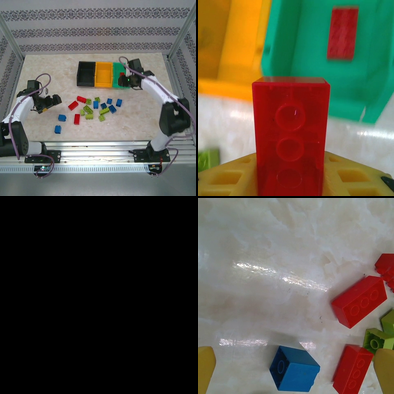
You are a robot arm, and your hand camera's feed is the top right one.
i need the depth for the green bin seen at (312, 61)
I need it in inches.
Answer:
Close to 8.8 in.
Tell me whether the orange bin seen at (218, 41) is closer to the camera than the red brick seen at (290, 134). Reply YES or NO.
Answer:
NO
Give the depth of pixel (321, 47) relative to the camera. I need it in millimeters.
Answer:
It's 222 mm away.
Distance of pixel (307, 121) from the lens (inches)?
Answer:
2.7 in or so.
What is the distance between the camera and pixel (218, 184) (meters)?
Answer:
About 0.062 m from the camera.
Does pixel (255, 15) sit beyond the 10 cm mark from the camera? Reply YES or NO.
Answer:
YES
